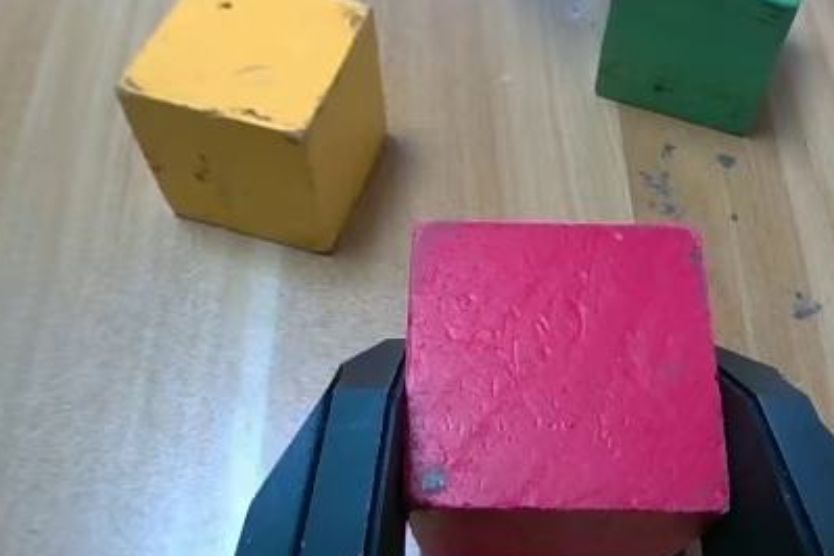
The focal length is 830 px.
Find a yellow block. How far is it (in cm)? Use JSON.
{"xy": [249, 95], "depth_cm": 16.4}
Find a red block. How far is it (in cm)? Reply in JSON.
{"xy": [561, 360], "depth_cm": 11.5}
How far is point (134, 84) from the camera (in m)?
0.165
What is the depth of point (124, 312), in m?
0.183
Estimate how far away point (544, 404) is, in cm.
11.2
